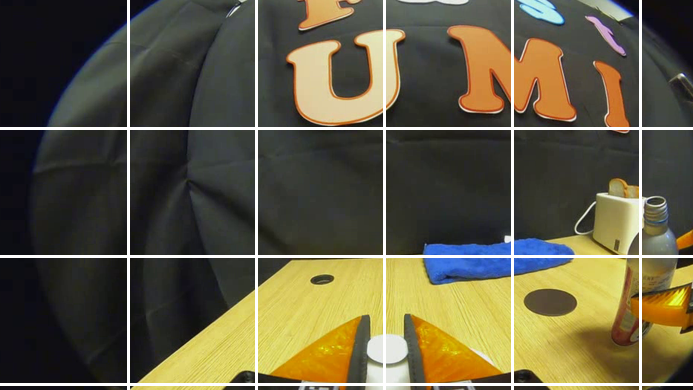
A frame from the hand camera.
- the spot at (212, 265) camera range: 626 mm.
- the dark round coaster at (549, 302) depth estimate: 236 mm.
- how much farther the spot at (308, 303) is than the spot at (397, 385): 347 mm.
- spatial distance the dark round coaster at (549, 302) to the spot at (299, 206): 613 mm.
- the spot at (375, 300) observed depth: 399 mm.
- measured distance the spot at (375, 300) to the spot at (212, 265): 526 mm.
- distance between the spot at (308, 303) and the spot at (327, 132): 452 mm.
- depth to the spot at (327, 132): 585 mm.
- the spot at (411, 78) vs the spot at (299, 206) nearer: The spot at (411, 78).
